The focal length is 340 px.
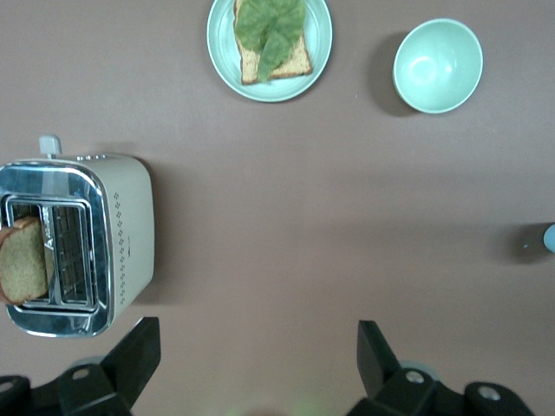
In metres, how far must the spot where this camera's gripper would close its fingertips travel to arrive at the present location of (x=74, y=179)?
0.37

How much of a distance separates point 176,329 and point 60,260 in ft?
0.93

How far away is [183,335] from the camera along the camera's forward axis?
667 mm

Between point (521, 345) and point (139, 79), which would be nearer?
point (139, 79)

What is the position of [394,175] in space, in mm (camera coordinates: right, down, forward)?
(203, -65, 599)

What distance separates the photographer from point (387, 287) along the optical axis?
0.64 m

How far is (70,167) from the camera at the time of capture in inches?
16.64

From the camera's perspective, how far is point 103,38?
1.812ft

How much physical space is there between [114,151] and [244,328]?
1.347 feet

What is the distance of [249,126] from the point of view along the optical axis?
1.910ft

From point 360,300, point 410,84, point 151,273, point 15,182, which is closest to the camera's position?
point 15,182

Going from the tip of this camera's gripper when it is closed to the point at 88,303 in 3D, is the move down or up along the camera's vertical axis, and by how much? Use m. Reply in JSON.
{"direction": "down", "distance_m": 0.067}

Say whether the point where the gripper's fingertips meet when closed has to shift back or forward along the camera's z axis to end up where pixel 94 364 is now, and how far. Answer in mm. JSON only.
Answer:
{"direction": "back", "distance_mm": 53}

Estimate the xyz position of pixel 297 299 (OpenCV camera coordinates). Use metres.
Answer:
(0.032, 0.169, 0.649)

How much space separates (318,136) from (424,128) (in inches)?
7.27

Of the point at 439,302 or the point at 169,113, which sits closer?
the point at 169,113

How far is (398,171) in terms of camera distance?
0.60m

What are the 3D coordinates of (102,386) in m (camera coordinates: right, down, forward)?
(-0.053, 0.052, 0.099)

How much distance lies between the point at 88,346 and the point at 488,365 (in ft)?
2.67

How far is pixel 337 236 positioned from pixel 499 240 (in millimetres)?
305

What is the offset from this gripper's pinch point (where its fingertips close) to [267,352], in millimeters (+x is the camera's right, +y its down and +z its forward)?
(-15, 220, 509)

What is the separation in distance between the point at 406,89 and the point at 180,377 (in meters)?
0.69

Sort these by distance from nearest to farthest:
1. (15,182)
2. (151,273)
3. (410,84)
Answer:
(15,182), (410,84), (151,273)

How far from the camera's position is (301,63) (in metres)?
0.54

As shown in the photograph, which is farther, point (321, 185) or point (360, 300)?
point (360, 300)

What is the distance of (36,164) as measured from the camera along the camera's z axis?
16.51 inches

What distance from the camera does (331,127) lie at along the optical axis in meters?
0.58
